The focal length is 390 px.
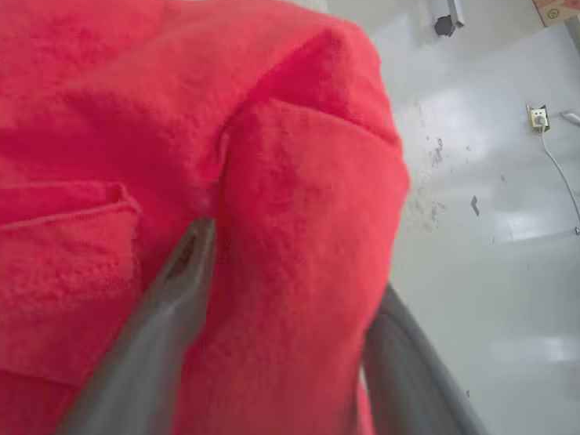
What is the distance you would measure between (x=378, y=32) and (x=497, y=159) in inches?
27.18

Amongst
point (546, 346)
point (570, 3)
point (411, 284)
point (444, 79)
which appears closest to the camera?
point (411, 284)

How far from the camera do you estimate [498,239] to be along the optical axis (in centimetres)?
134.0

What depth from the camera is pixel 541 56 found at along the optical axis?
77.60 inches

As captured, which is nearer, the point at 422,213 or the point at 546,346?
the point at 422,213

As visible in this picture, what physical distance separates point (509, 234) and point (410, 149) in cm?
58.0

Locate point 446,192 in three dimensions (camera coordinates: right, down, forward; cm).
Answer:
(45.3, -7.4, 117.1)

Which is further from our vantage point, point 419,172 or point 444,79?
point 444,79

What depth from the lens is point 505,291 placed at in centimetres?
132.4

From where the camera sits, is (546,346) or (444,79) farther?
(546,346)

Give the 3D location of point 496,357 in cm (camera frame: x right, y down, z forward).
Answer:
(61.6, 41.8, 123.7)

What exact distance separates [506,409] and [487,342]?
0.223 m

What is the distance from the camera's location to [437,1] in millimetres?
1305

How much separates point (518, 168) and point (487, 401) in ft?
2.808

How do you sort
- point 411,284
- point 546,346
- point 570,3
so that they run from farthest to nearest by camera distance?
point 570,3 > point 546,346 > point 411,284

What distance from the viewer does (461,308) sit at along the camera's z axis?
1.144 meters

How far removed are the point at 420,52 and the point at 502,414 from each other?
3.656ft

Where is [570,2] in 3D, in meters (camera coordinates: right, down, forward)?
(1.417, -1.083, 1.971)

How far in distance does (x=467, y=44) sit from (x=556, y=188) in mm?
786

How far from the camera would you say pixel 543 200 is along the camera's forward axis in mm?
1644

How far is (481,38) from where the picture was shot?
1.527 metres

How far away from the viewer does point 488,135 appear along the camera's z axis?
1.416 m

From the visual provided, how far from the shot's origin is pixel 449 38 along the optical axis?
4.394ft
